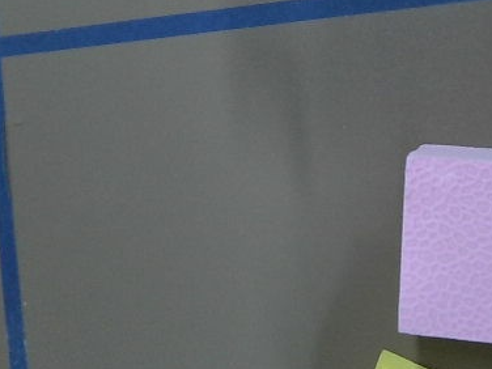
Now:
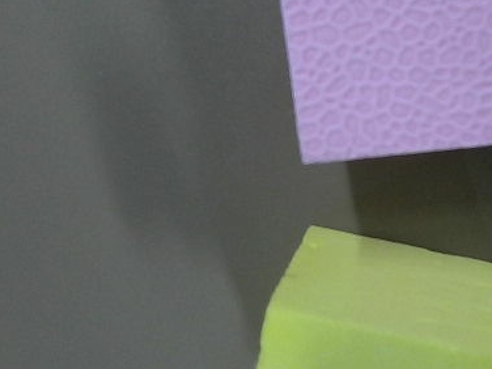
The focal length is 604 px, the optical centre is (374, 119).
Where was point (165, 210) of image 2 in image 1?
[282, 315]
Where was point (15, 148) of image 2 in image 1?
[188, 251]
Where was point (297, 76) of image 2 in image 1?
[404, 277]
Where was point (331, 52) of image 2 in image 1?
[428, 268]
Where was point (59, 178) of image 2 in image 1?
[214, 278]
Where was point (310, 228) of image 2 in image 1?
[383, 352]
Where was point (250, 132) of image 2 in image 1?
[353, 273]
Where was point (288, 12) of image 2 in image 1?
[405, 238]
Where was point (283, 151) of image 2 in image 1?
[373, 291]
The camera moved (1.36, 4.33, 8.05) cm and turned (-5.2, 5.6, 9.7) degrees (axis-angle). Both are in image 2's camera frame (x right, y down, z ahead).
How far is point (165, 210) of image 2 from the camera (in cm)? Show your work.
Same point in image 1: (282, 315)
Lens distortion: small
Without the rotation = (282, 315) rotated by (5.2, -5.6, -9.7) degrees = (254, 276)
Disparity in x = 254 - 165 = 89 px
Pixels from centre = 254 - 374 = -120 px
Depth = (focal length * move right - pixels from centre * move ahead) / disparity = (604 * 1.36 - (-120) * 8.05) / 89 = (821.44 - (-966)) / 89 = 1787.44 / 89 = 20.1 cm
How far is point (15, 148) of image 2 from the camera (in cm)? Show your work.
Same point in image 1: (188, 251)
Lens distortion: small
Without the rotation = (188, 251) rotated by (5.2, -5.6, -9.7) degrees = (147, 233)
Disparity in x = 147 - 15 = 132 px
Pixels from centre = 147 - 374 = -227 px
Depth = (focal length * move right - pixels from centre * move ahead) / disparity = (604 * 1.36 - (-227) * 8.05) / 132 = (821.44 - (-1827.35)) / 132 = 2648.79 / 132 = 20.1 cm
